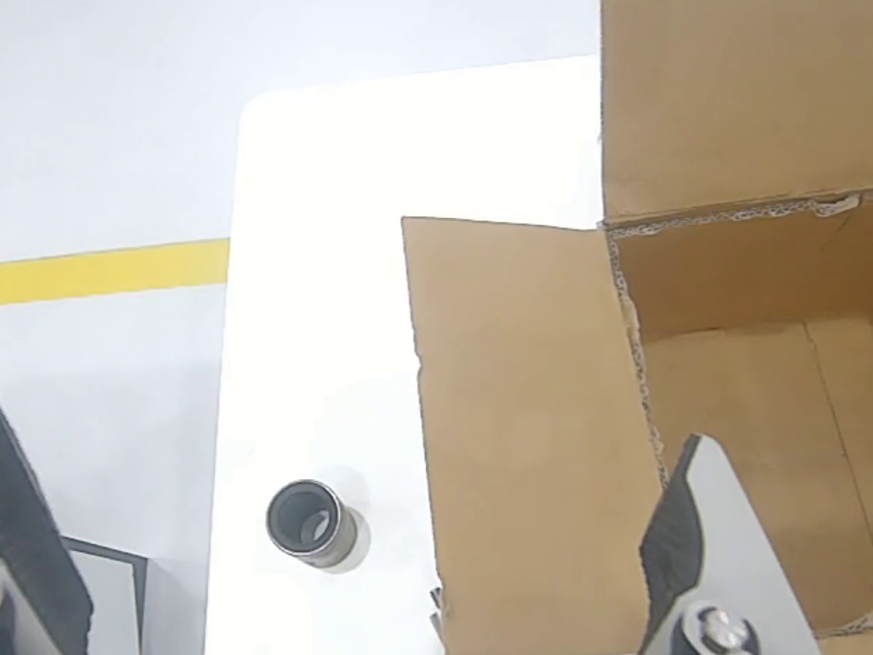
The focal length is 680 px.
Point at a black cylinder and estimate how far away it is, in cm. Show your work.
Pixel: (311, 523)
Endpoints: (288, 553), (339, 497)
Apparent size = sqrt((339 - 288)**2 + (553 - 497)**2) = 76 px
Actual size ~ 4.9 cm
Distance from the camera = focal length * actual size / apparent size = 680 * 4.9 / 76 = 43.8 cm
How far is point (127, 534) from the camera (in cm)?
116.4
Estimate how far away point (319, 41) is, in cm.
148.9
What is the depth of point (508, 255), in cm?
36.0
